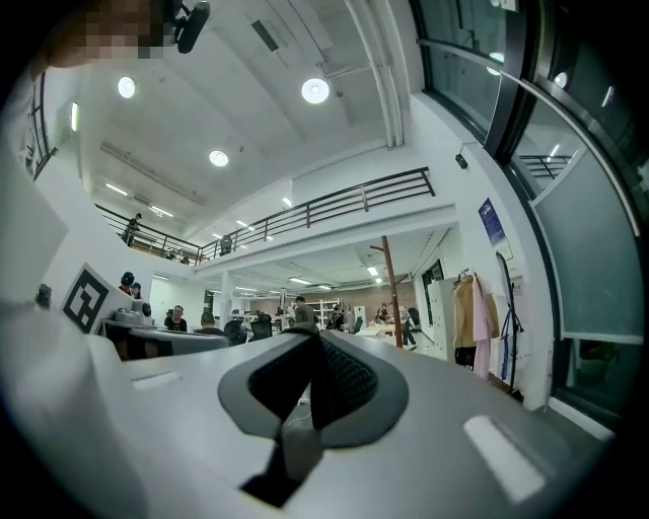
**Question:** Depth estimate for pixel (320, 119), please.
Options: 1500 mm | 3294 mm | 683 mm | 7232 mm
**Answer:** 3294 mm

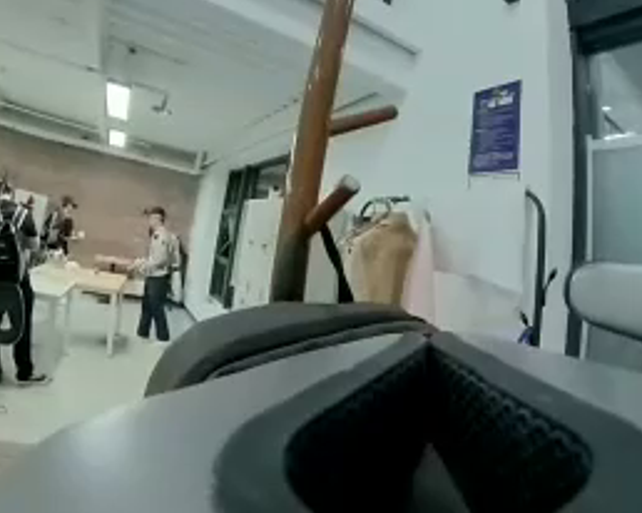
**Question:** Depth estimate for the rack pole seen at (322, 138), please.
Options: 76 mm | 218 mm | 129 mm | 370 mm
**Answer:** 370 mm

